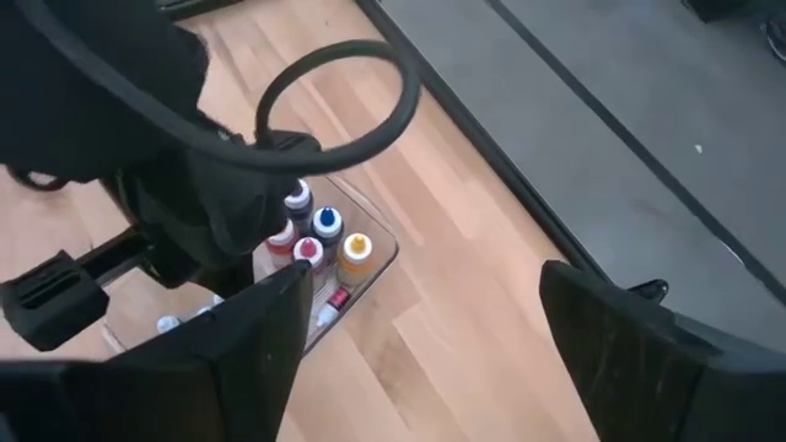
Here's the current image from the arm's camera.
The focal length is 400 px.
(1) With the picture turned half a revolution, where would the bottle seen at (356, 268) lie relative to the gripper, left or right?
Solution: right
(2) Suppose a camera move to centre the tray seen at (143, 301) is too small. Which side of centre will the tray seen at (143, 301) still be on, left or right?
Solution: left
